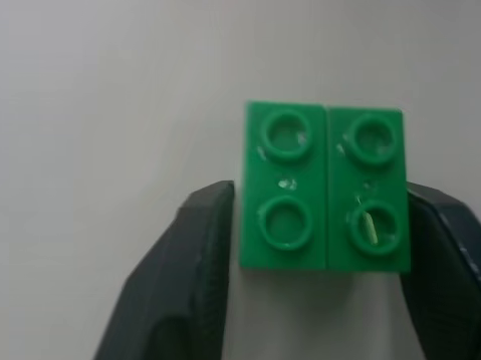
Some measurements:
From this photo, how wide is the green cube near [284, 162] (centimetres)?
1.7 cm.
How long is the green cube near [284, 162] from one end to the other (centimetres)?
3.3 cm.
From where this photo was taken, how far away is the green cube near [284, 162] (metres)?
0.082 m.
